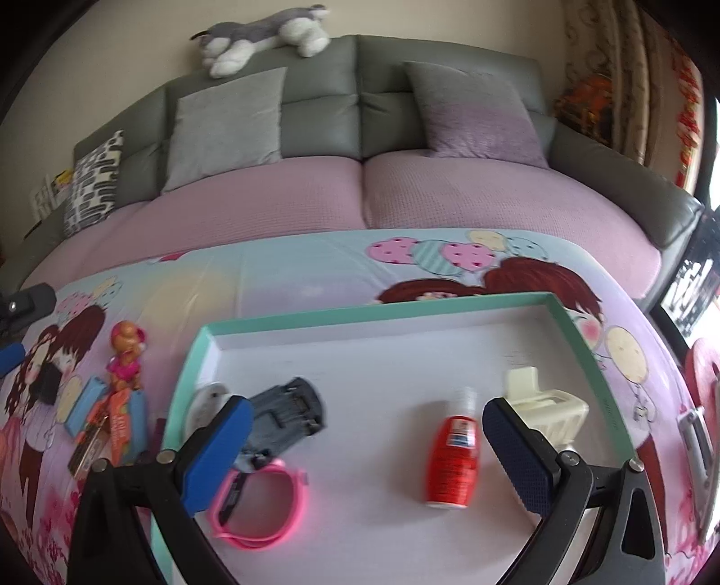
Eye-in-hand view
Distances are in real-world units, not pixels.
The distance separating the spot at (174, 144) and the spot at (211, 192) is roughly 35.8 centimetres.
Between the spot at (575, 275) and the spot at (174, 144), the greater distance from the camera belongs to the spot at (174, 144).
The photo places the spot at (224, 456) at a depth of 8.1 centimetres.
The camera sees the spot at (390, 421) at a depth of 16.6 centimetres.
